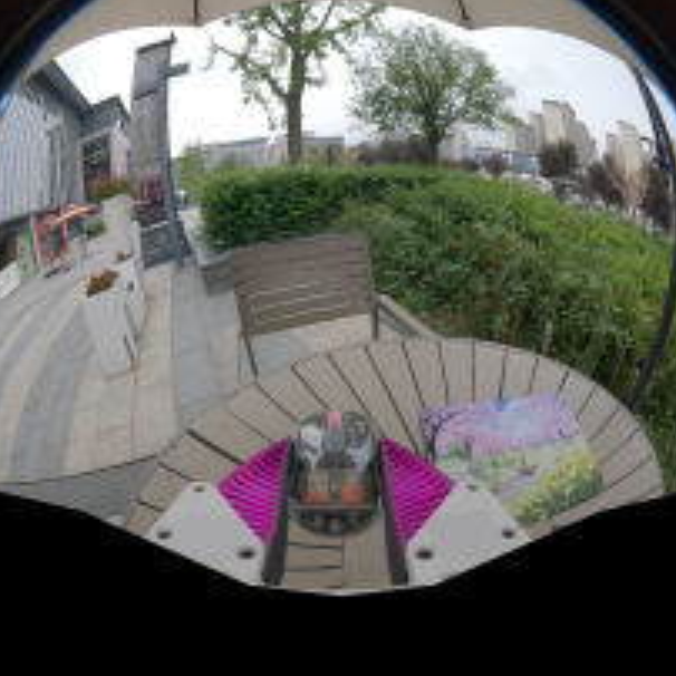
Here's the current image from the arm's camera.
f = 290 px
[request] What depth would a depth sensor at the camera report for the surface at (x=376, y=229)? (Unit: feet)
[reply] 8.0 ft
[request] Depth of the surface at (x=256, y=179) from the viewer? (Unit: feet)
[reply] 9.3 ft
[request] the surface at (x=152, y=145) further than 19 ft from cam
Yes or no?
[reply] no
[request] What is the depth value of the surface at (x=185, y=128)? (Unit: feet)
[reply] 11.7 ft
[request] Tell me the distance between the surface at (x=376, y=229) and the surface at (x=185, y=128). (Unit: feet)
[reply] 13.8 ft
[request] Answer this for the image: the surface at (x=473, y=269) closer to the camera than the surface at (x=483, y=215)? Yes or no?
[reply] yes
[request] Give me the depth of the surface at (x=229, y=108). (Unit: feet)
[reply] 12.1 ft
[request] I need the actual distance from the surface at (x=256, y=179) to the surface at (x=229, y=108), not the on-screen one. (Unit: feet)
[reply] 8.7 ft
